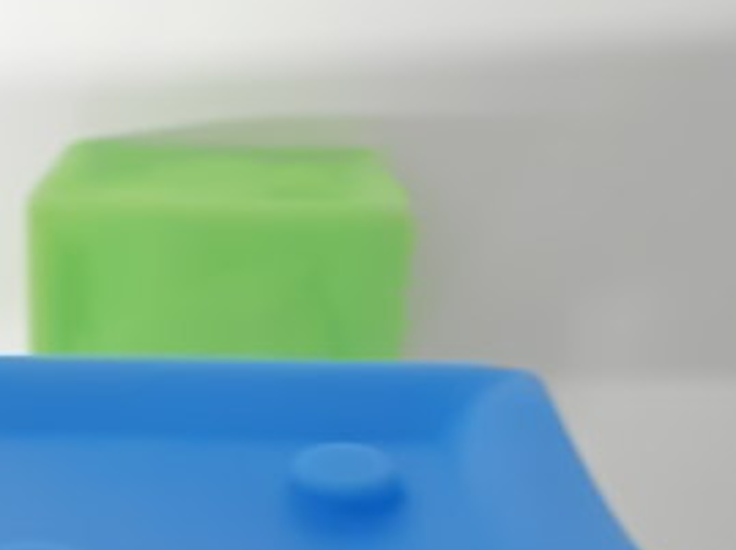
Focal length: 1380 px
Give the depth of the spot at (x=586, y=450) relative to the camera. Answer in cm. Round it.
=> Approx. 25 centimeters
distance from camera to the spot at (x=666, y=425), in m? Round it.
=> Approx. 0.25 meters
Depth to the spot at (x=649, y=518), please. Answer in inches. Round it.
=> Approx. 10 inches
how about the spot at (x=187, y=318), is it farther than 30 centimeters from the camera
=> No
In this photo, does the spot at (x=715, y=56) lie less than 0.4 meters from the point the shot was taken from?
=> Yes
